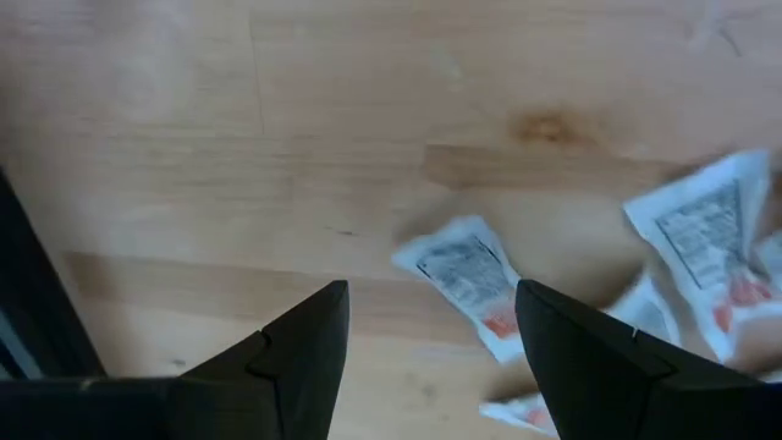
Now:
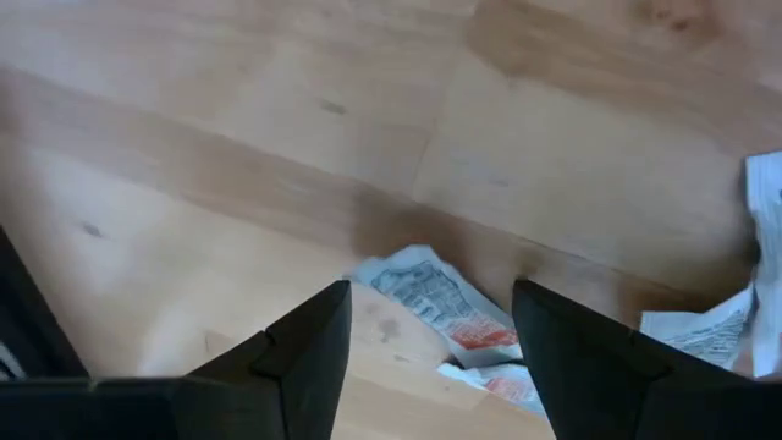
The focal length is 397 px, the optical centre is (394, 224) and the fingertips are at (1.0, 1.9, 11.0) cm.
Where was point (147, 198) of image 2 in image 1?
[215, 327]
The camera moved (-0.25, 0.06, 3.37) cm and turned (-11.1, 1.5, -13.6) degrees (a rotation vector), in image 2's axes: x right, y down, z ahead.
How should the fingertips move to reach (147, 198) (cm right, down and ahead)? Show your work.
Same point in image 1: (215, 327)
Lens distortion: small
Corrected for the turn = (215, 327) rotated by (11.1, -1.5, 13.6) degrees = (196, 204)
Shift in x = 196 - 147 = 49 px
Pixels from centre = 196 - 394 = -198 px
Depth = (focal length * move right - pixels from centre * move ahead) / shift = (397 * (-0.25) - (-198) * 3.37) / 49 = (-99.25 - (-667.26)) / 49 = 568.01 / 49 = 11.6 cm
Right of the camera = (x - centre x) * depth / focal length = (147 - 394) * 11.6 / 397 = -7.2 cm
Down from the camera = (y - centre y) * depth / focal length = (198 - 224) * 11.6 / 397 = -0.8 cm
Offset = (right, down, depth) - fingertips = (-7.2, -0.8, 11.6) - (1.0, 1.9, 11.0) = (-8.2, -2.7, 0.6) cm
Between the fingers? no
